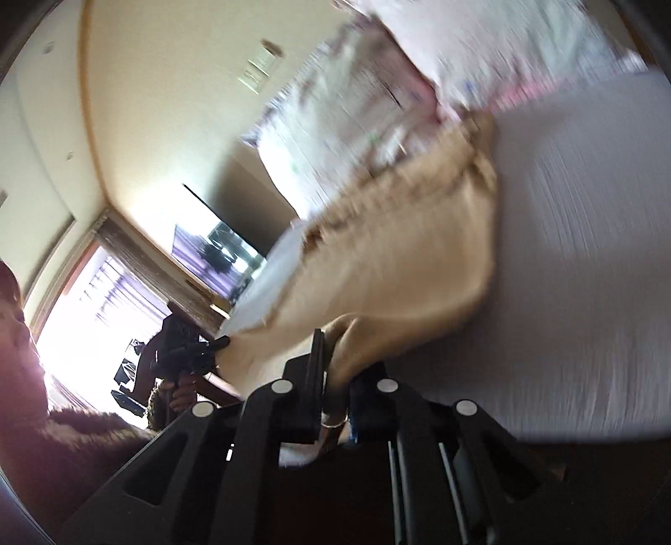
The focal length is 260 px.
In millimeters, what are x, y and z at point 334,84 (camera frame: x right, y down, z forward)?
(9, -388, 425)

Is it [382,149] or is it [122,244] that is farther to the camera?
[122,244]

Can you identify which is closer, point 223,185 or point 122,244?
point 223,185

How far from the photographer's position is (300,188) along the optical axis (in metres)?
0.657

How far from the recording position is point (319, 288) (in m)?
0.432

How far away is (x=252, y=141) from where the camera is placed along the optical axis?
0.784m

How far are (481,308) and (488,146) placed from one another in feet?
0.885

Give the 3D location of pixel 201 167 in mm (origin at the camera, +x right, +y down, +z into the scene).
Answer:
(-641, -533, 1095)

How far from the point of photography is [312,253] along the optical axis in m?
0.556

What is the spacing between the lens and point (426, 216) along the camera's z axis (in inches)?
12.21

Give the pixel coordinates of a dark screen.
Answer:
[218,247]

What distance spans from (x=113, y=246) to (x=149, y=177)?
1901 mm

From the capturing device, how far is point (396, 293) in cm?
26.6

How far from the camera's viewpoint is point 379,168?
50.8 cm

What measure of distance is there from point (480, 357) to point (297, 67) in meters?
0.761

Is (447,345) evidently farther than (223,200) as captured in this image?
No

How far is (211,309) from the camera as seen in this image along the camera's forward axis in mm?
2994

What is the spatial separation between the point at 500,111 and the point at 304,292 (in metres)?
0.486

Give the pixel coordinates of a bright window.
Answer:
(97, 310)
